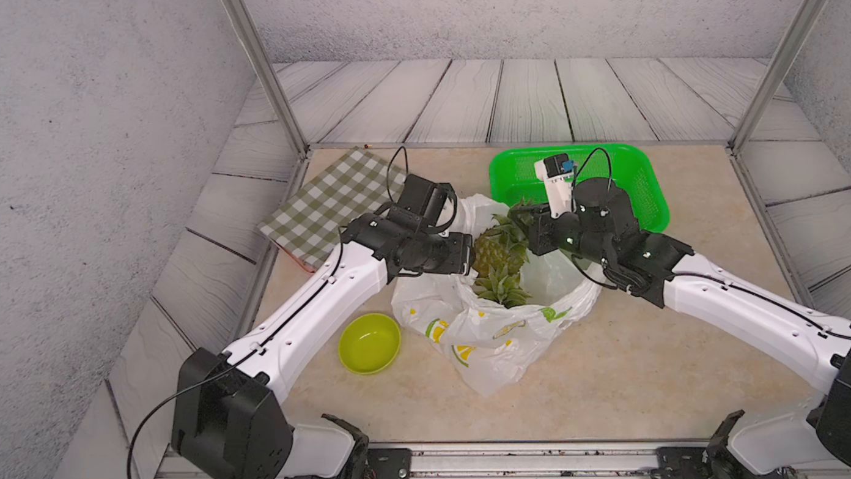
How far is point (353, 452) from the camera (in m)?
0.65
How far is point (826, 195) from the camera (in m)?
0.95
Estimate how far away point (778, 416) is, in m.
0.56
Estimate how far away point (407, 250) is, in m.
0.58
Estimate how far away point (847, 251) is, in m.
0.89
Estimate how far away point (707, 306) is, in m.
0.52
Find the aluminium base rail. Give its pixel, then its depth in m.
(685, 471), 0.745 m
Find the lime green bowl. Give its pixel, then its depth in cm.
(370, 344), 86.3 cm
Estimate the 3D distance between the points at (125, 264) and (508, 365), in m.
0.61
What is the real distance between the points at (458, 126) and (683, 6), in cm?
60.3
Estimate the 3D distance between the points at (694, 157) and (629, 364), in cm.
60.4
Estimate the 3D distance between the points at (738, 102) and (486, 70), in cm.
64.9
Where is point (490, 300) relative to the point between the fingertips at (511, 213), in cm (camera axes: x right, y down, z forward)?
-3.4, 13.4, -3.9
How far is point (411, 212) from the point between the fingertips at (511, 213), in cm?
20.2
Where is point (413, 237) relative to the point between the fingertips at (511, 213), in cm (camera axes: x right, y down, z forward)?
-13.2, 1.7, -17.6
